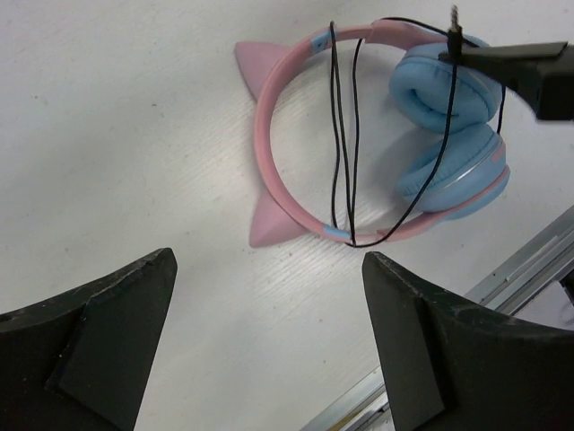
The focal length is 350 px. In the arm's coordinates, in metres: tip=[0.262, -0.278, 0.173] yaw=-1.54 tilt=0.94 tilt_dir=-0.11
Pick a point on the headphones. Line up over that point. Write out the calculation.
Headphones: pixel (447, 171)
Spot straight below the gripper: (240, 246)
Gap right in the picture ≈ 0.144 m
Gap up in the picture ≈ 0.056 m
Picture right, in the arm's axes = (cos(yaw), sin(yaw)) = (cos(-1.54), sin(-1.54)) = (0.031, -1.000)
Picture up, in the arm's axes = (-sin(yaw), cos(yaw)) = (1.000, 0.031)
Move = gap right × picture right + gap up × picture up = 0.144 × (0.031, -1.000) + 0.056 × (1.000, 0.031) = (0.060, -0.142) m
Goal = tip + move = (0.262, -0.278) + (0.060, -0.142) = (0.322, -0.420) m
Distance to move = √(0.060² + (-0.142)²) = 0.154 m
Lined up before moving (within 0.02 m)? 0.154 ≥ 0.02, so no
